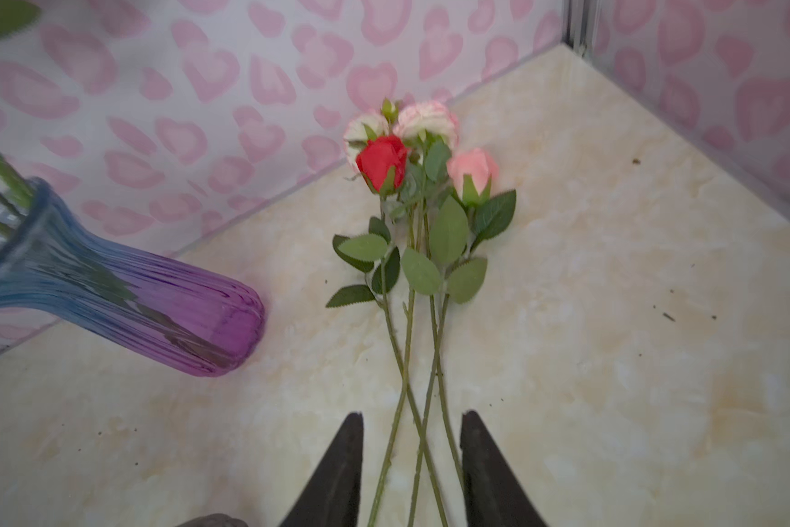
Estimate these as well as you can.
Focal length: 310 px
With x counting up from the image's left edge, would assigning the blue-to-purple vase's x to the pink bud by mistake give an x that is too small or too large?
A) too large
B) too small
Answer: B
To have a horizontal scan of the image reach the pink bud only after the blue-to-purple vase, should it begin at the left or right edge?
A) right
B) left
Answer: B
